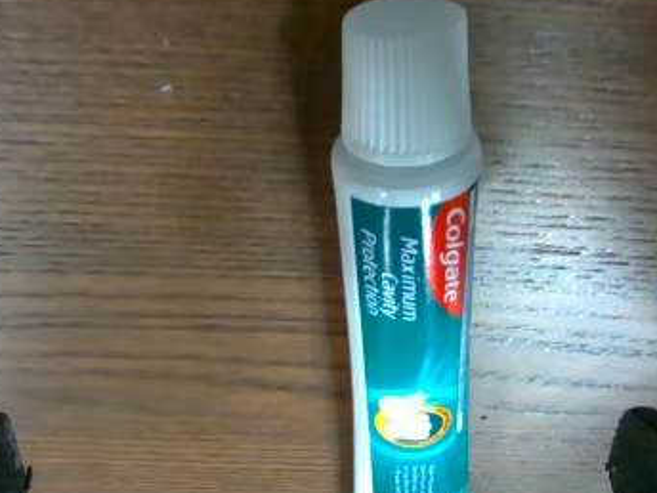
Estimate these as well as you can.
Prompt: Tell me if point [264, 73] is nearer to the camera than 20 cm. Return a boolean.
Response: True

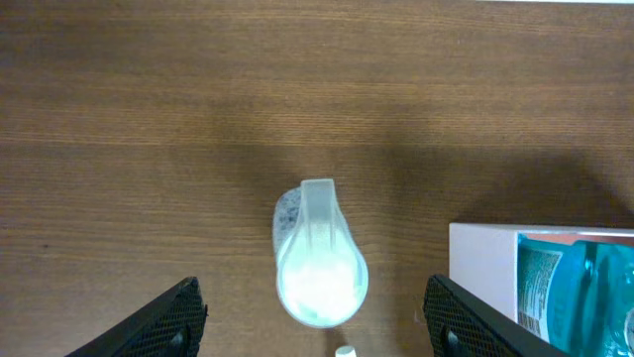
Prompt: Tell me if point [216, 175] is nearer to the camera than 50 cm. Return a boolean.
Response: True

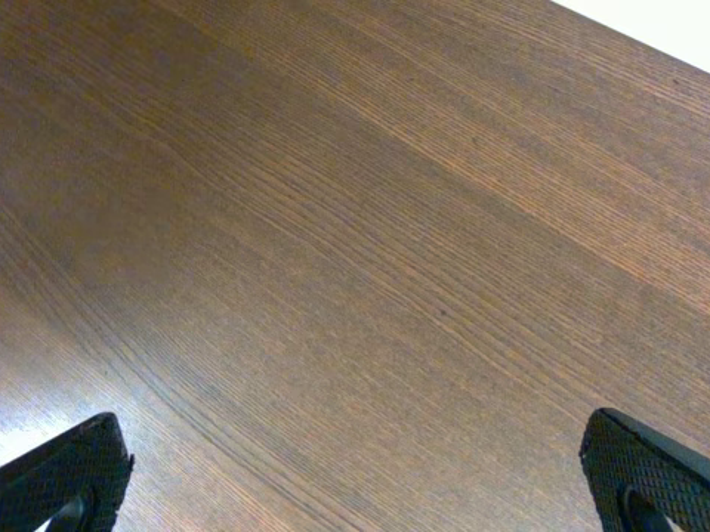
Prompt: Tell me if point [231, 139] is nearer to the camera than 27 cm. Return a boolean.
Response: False

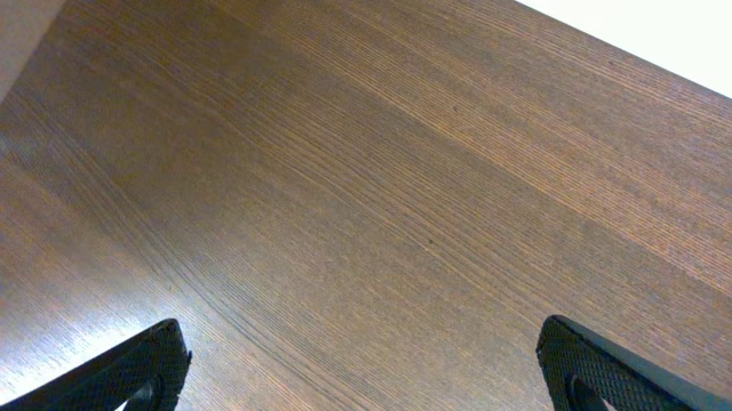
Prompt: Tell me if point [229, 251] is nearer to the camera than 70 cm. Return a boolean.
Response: True

